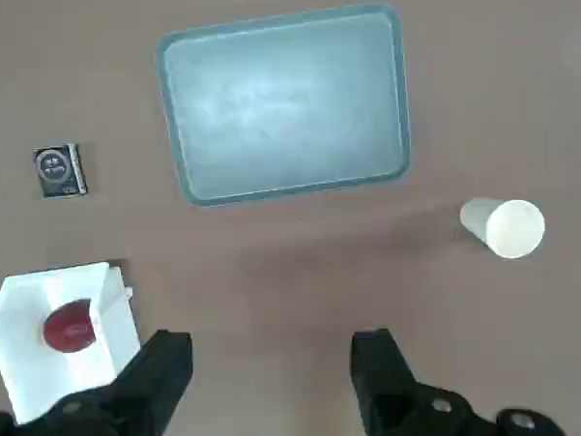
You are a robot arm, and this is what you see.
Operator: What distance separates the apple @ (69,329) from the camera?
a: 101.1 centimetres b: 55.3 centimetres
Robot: b
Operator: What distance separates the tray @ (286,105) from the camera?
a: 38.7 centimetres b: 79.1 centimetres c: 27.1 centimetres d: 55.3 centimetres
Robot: d
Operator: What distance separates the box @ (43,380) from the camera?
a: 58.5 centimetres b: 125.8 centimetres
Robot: a
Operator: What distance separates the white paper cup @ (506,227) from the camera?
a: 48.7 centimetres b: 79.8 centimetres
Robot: a
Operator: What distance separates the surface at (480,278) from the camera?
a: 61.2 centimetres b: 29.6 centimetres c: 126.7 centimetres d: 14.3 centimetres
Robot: a
